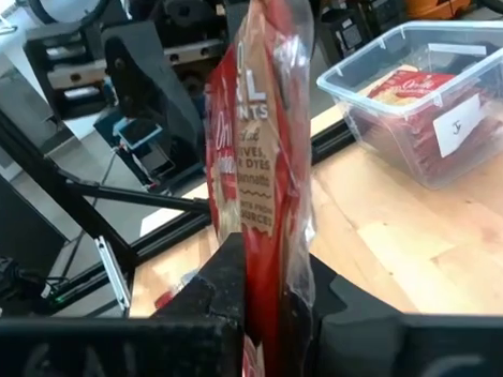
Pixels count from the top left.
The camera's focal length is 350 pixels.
Prompt: The packet @ (x=256, y=125) or the white label @ (x=455, y=124): which one is farther away from the camera?
Response: I'd go with the white label.

Prompt: Please give distance of the packet @ (x=256, y=125) from the white label @ (x=455, y=124).
Response: Approximately 17.8 inches.

Prompt: Width across the white label @ (x=455, y=124), please.
Response: My estimate is 2.5 inches.

